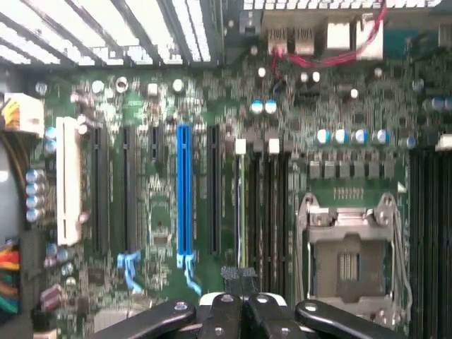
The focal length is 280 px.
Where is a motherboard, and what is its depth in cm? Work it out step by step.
Pixel: (263, 165)
Opposite edges: (28, 194), (409, 188)
Size in pixels = √((409 - 28)² + (194 - 188)²) = 381 px
Real size ≈ 26.9 cm
Depth = focal length × real size / size in pixels = 280 × 26.9 / 381 = 19.8 cm
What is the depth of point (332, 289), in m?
0.194
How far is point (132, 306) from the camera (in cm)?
20.0
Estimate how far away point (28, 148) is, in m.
0.198
